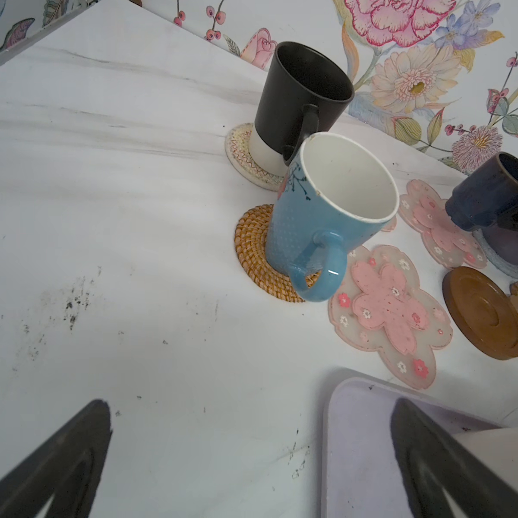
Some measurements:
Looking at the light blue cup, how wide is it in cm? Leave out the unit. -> 6.8
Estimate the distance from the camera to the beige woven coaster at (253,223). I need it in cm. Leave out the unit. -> 29.9
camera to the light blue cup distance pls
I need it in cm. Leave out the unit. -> 18.7
